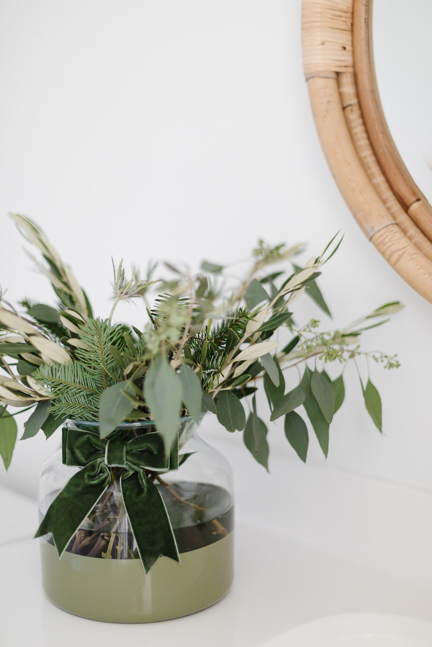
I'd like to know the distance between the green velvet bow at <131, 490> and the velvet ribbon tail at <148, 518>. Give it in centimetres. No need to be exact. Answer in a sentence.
The direct distance between the green velvet bow at <131, 490> and the velvet ribbon tail at <148, 518> works out to 3 centimeters.
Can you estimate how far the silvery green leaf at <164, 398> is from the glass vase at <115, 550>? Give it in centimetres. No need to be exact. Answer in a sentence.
distance from the glass vase at <115, 550> to the silvery green leaf at <164, 398> is roughly 26 centimeters
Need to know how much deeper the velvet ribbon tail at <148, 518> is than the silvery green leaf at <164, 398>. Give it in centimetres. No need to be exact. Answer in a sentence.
The velvet ribbon tail at <148, 518> sits deeper in the scene than the silvery green leaf at <164, 398>, by 16 centimeters.
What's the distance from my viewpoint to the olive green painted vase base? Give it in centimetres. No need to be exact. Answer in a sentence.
From the viewpoint of this photo, the olive green painted vase base is 77 centimeters away.
